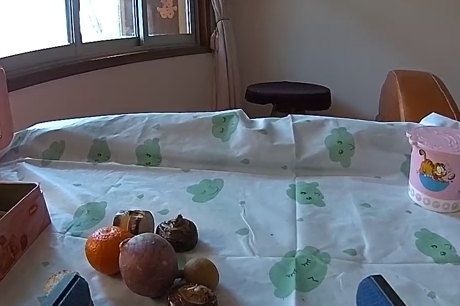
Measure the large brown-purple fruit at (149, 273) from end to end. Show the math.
Actual size ≈ 4.9 cm
Edges: (143, 233), (153, 298)
Size in pixels = sqrt((153 - 143)^2 + (298 - 233)^2) = 66 px
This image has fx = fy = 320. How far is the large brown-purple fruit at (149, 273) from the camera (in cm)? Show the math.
Distance from the camera = focal length * actual size / size in pixels = 320 * 4.9 / 66 = 23.8 cm
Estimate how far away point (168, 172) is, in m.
0.46
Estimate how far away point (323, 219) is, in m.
0.33
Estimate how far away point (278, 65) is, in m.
2.46
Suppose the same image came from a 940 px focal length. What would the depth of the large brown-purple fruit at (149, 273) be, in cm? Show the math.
Distance from the camera = focal length * actual size / size in pixels = 940 * 4.9 / 66 = 69.8 cm
